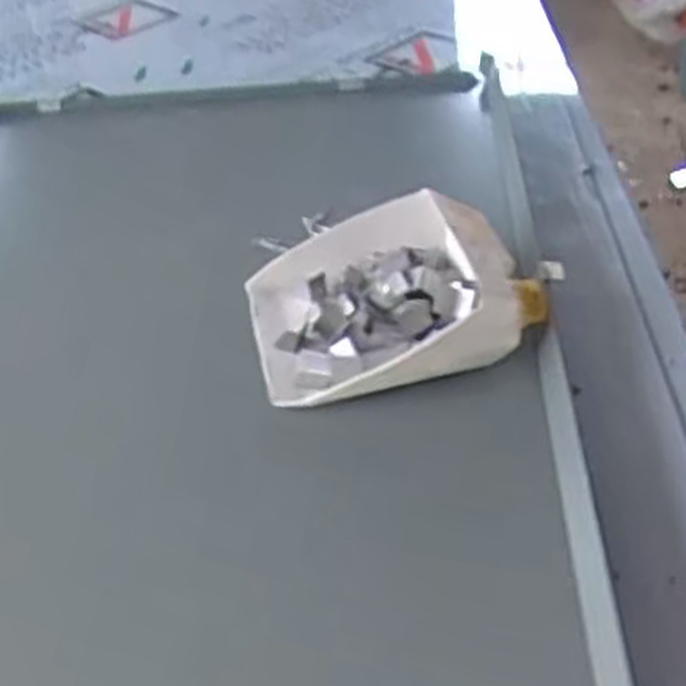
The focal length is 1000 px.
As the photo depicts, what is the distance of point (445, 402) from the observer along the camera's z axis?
3.029 feet

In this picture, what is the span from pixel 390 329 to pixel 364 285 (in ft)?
0.214

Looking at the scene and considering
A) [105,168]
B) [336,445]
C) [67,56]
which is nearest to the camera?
[336,445]

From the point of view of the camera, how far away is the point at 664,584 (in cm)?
73.0

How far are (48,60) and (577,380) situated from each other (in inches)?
47.55

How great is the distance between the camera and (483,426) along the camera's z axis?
35.60 inches

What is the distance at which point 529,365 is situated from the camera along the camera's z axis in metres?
0.928

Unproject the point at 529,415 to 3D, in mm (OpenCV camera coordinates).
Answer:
(168, 65, 898)

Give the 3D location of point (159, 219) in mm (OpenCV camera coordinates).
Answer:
(-264, -179, 1453)

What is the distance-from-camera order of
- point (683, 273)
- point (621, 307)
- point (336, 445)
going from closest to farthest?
point (336, 445)
point (621, 307)
point (683, 273)

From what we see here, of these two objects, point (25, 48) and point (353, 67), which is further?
point (25, 48)

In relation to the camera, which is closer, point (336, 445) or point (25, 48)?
point (336, 445)

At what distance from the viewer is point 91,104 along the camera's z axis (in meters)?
1.462

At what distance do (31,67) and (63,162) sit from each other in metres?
0.397

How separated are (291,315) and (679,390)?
38.7cm

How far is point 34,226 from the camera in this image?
1.429m

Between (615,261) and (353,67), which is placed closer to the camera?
(615,261)

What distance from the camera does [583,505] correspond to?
2.531 ft

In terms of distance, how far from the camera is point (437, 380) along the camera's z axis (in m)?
0.934

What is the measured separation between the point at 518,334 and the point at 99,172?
0.778 metres

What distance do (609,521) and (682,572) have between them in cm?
6.3

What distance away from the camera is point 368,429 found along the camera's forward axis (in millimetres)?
912

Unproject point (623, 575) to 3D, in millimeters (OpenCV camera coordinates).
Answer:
(210, 174, 744)
